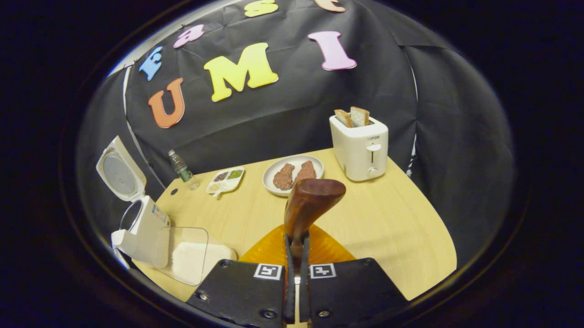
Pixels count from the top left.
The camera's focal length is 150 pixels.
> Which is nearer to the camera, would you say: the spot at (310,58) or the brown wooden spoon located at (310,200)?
Should be the brown wooden spoon located at (310,200).
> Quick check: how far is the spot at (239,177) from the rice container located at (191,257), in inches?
It comes to 15.2 in.
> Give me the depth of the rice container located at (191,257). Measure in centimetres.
It's roughly 23.6 cm from the lens.
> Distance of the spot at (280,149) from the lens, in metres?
The camera is 0.733 m from the spot at (280,149).
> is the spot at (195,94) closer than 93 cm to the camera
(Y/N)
Y.
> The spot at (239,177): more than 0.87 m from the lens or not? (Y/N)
N.
